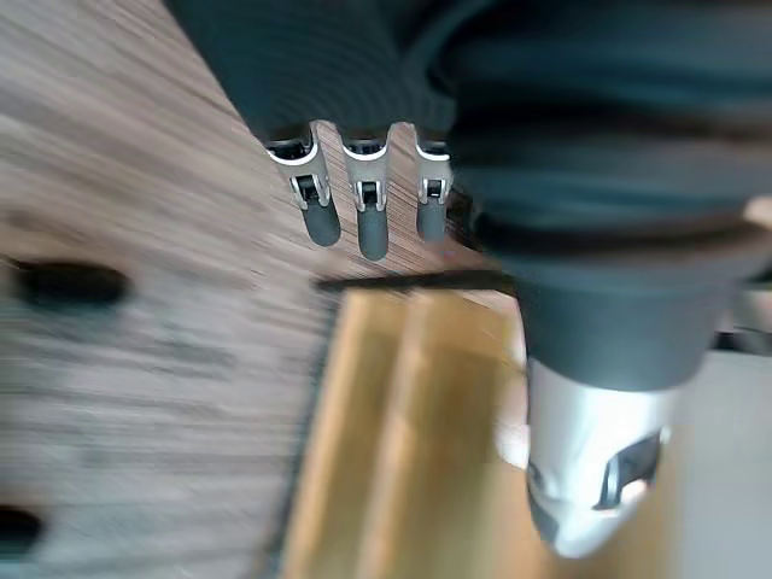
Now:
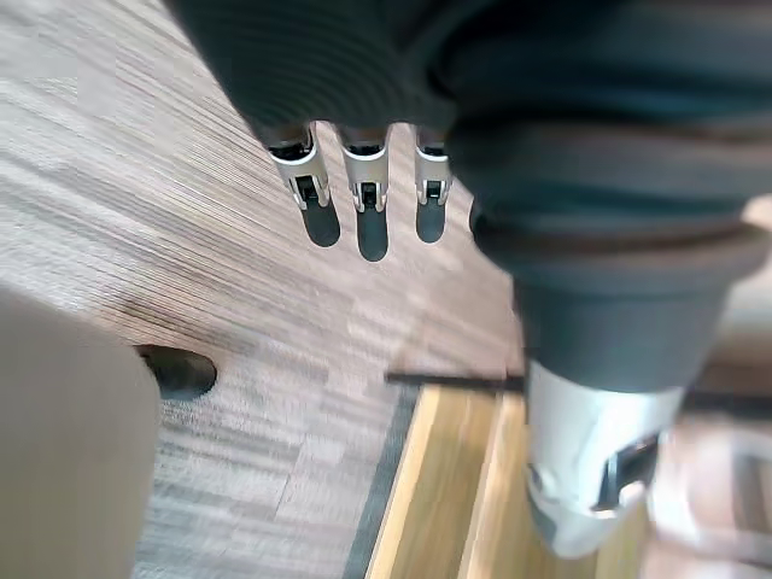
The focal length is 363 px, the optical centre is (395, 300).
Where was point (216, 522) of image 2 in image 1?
[157, 425]
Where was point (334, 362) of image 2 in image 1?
[258, 273]
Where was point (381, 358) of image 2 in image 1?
[305, 268]
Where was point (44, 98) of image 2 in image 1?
out of view
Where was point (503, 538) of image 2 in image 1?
[414, 400]
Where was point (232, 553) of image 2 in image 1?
[178, 448]
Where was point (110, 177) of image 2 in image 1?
out of view
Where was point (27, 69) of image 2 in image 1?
out of view
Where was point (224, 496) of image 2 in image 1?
[162, 401]
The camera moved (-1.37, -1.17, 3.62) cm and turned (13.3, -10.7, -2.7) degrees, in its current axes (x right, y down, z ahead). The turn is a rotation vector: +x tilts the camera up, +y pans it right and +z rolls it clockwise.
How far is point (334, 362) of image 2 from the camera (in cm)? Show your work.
Match in image 1: (258, 273)
Lens distortion: small
Without the rotation = (258, 273) rotated by (-13.3, 10.7, 2.7) degrees = (330, 353)
Parallax in y = 353 - 362 = -9 px, too small to triangulate
Depth ~ 62.0 cm
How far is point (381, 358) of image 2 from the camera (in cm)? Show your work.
Match in image 1: (305, 268)
Lens distortion: small
Without the rotation = (305, 268) rotated by (-13.3, 10.7, 2.7) degrees = (374, 350)
Parallax in y = 350 - 358 = -8 px, too small to triangulate
Depth ~ 66.6 cm
